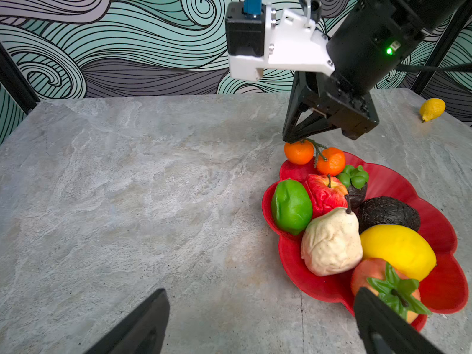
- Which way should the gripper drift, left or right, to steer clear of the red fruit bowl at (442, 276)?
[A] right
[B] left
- B
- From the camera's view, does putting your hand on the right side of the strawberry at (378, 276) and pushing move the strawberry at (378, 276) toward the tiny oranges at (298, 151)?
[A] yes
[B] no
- A
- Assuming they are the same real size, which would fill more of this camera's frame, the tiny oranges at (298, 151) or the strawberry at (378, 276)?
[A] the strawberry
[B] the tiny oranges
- A
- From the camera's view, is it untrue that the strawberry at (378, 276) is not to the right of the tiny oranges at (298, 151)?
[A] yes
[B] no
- A
